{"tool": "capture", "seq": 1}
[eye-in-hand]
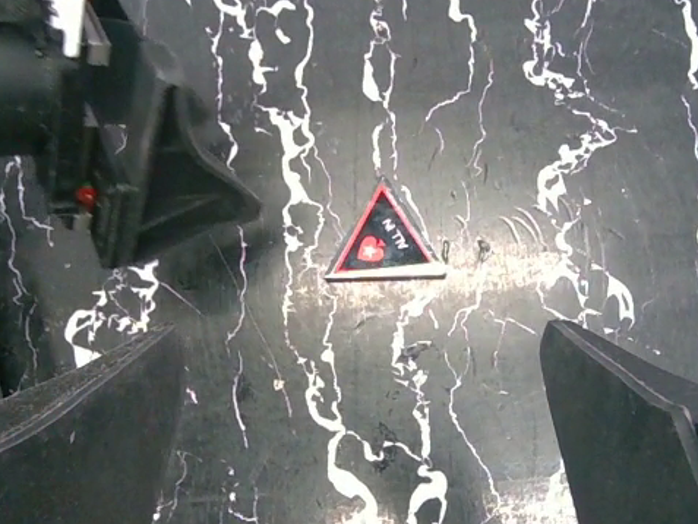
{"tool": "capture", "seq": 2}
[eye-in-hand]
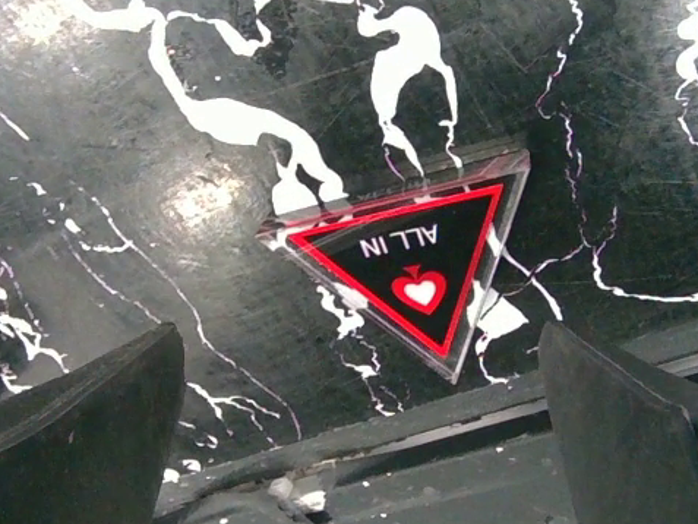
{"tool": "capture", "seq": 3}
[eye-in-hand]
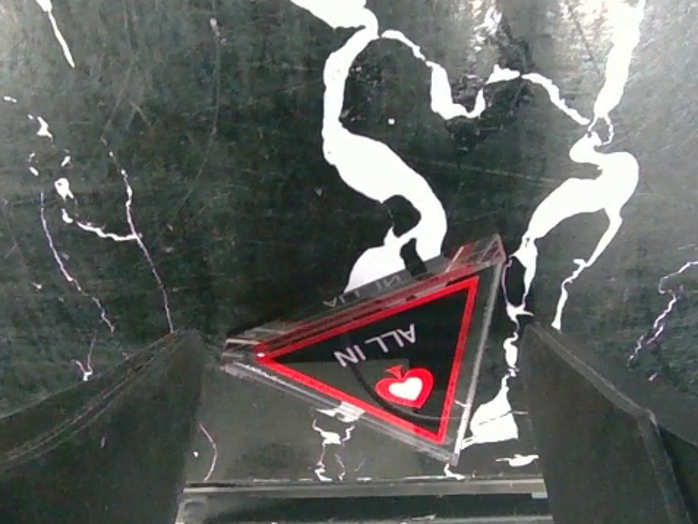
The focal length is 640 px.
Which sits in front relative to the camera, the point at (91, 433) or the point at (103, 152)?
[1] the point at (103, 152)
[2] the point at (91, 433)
2
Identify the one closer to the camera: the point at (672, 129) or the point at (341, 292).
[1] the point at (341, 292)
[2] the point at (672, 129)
2
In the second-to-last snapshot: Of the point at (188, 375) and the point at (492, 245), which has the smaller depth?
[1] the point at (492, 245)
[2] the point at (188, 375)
1
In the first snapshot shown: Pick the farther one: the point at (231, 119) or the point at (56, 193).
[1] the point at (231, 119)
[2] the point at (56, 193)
1
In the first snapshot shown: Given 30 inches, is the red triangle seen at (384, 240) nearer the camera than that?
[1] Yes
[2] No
1
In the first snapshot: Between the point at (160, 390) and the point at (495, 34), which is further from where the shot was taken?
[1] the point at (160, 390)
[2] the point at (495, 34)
2
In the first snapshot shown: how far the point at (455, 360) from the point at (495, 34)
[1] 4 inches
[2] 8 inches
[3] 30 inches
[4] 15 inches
2
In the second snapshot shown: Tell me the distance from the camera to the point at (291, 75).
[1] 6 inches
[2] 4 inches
1
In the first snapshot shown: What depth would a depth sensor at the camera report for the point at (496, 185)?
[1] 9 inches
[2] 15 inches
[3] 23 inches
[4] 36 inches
2
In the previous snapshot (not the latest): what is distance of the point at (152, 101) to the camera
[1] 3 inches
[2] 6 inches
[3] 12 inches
2
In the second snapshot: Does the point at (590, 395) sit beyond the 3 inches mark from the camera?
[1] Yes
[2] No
1
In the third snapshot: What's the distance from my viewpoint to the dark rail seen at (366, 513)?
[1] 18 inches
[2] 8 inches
2
